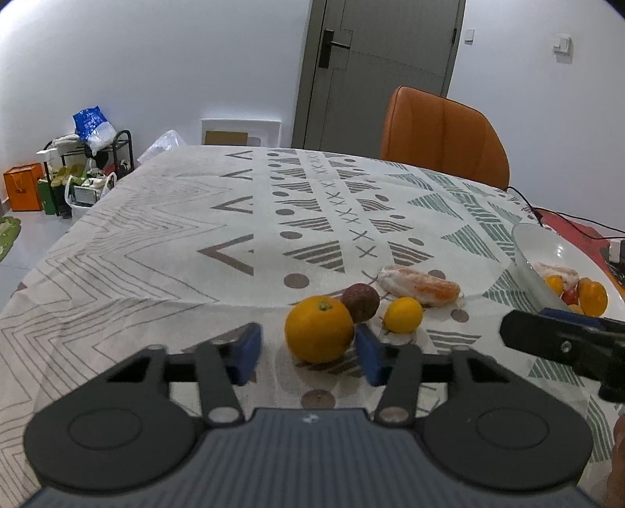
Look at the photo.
From the camera, how far is the surface at (96, 131)? Answer: 119 cm
Checking: how far is the surface at (306, 157) from my camera right now? Answer: 44 cm
What depth would a depth sensor at the camera report for the surface at (524, 193)? Answer: 95 cm
Quick one: depth of the surface at (267, 62)? Answer: 129 cm
Can you tell how far the surface at (390, 56) is from the camera? Answer: 130 cm
Estimate the distance from the camera to the surface at (296, 53). Answer: 127 cm
In this picture, how far from the camera is the surface at (188, 58)? Answer: 120 cm
How much is the distance from the surface at (390, 56) to the surface at (188, 58)? Answer: 112 cm
